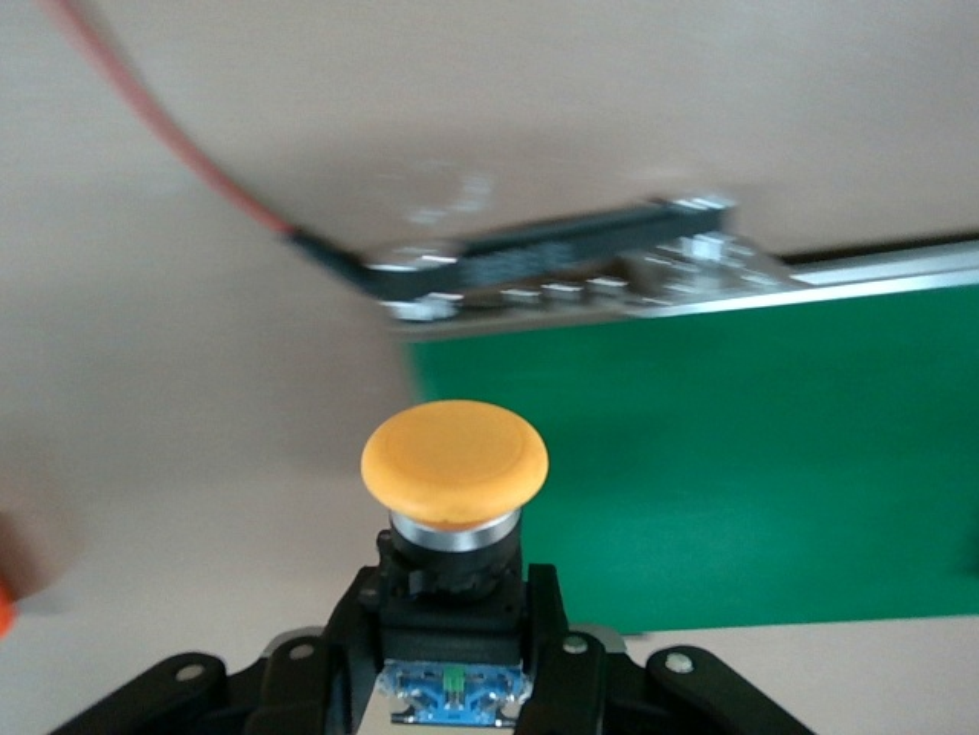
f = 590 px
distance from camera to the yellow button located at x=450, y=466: 12 cm
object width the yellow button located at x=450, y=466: 4 cm
